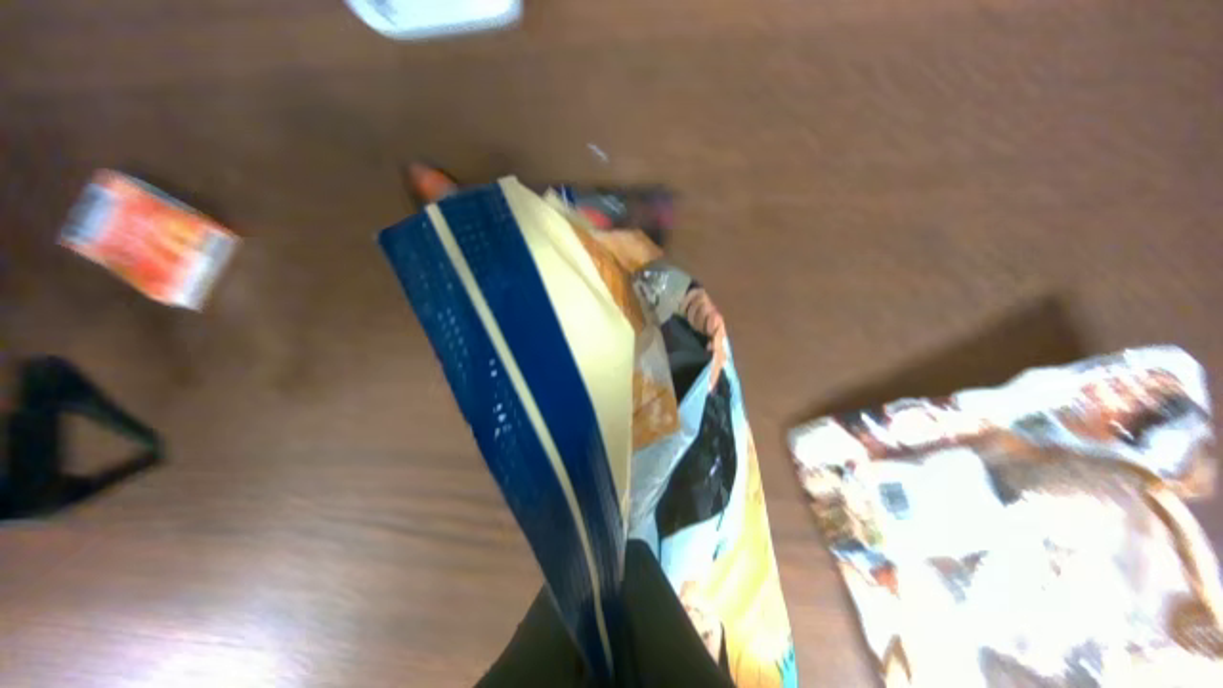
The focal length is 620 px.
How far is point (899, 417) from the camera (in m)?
0.290
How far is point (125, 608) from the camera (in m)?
0.362
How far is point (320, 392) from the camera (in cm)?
35.0
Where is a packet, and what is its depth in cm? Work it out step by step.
Position in the image: (134, 230)
Opposite edges: (123, 280), (171, 198)
Size in the image = sqrt((171 - 123)^2 + (280 - 198)^2) = 95 px
Actual size: about 5.3 cm
Depth = focal length * actual size / size in the image = 620 * 5.3 / 95 = 34.6 cm
